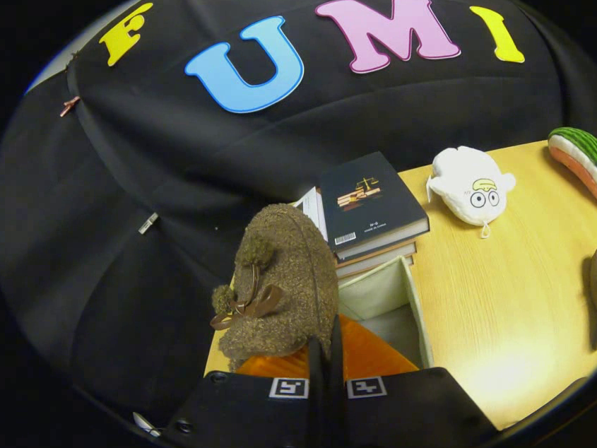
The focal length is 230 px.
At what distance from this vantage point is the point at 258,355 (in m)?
0.096

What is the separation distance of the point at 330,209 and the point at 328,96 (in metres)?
0.386

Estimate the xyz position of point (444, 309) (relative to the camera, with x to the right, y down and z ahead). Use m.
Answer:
(0.227, 0.160, 0.292)

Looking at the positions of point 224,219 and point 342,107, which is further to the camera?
point 224,219

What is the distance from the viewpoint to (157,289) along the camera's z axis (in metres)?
0.750

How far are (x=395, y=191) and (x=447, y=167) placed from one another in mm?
133

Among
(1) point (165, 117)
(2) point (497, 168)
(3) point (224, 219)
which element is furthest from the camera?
(3) point (224, 219)

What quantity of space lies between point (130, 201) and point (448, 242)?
104.8 centimetres

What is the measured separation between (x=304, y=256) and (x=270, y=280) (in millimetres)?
28

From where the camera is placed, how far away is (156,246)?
32.18 inches

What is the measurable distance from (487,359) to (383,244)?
0.276m

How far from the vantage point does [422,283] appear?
1.150ft

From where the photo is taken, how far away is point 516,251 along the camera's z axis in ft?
0.881

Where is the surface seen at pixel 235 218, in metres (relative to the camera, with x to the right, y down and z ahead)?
(-0.248, -0.023, 0.887)

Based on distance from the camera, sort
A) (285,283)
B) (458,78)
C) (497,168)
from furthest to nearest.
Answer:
(458,78) > (497,168) > (285,283)

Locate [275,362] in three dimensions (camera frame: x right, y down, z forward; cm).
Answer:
(-1.3, 7.4, 9.0)

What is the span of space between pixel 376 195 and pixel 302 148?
1.193 ft

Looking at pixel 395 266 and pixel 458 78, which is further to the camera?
pixel 458 78

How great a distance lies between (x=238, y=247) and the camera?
38.58 inches

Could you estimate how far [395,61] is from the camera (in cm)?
43.0

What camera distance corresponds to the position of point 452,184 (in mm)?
350

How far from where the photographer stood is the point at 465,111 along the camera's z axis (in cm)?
48.9
